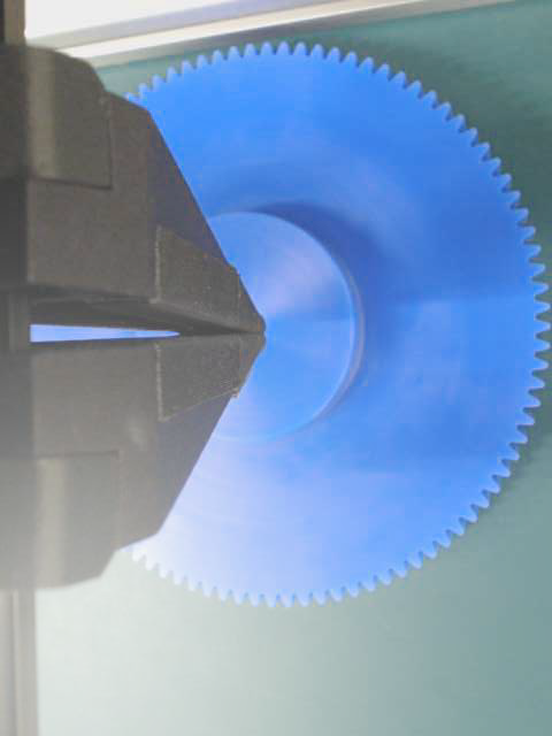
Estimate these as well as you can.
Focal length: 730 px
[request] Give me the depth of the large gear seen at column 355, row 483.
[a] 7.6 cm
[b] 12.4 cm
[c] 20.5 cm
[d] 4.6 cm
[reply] c
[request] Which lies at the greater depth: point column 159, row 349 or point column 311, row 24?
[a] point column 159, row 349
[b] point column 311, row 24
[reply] b
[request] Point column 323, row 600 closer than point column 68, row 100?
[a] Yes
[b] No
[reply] b
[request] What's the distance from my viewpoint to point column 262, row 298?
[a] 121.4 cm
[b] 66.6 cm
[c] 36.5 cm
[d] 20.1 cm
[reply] d
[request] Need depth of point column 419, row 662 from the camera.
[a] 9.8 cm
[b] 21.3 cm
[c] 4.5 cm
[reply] b
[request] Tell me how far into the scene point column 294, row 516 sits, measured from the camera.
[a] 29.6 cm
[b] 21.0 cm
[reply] b
